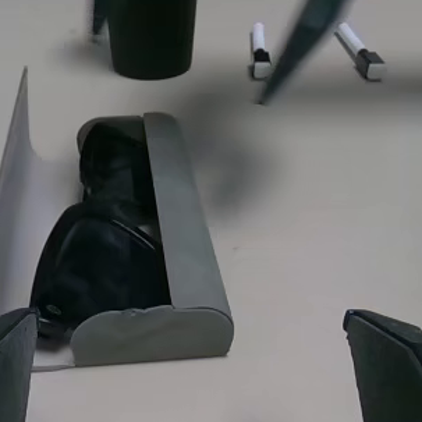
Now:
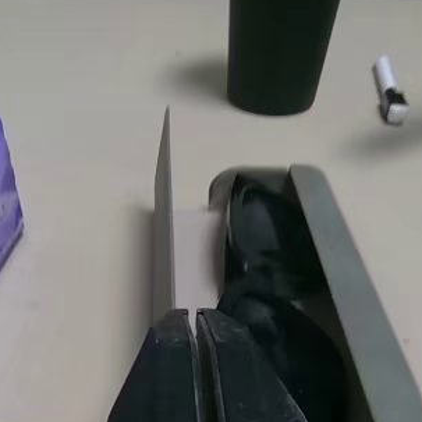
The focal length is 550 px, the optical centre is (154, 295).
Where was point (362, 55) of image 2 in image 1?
[245, 22]
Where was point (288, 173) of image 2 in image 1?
[142, 120]
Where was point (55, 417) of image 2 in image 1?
out of view
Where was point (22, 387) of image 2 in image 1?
out of view
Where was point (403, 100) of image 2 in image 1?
[267, 59]
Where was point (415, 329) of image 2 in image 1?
[244, 239]
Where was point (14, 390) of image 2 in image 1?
out of view
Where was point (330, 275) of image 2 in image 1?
[158, 193]
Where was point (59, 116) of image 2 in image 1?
out of view
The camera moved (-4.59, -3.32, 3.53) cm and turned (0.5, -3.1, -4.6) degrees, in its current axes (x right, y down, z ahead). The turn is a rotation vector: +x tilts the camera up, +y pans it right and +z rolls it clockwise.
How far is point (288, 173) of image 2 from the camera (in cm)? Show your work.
Match in image 1: (142, 120)
Lens distortion: small
With the camera's turn undone = (142, 120) rotated by (-0.5, 3.1, 4.6) degrees = (186, 126)
Shift in x = 186 - 288 = -102 px
Pixels from centre = 186 - 154 = 32 px
Depth = (focal length × move right - pixels from centre × move ahead) / shift = (550 × (-4.59) - 32 × 3.53) / (-102) = (-2524.5 - 112.96) / (-102) = -2637.46 / (-102) = 25.9 cm
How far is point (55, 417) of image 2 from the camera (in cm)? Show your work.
Match in image 1: out of view, so can't triangulate
Depth ≈ 18.6 cm
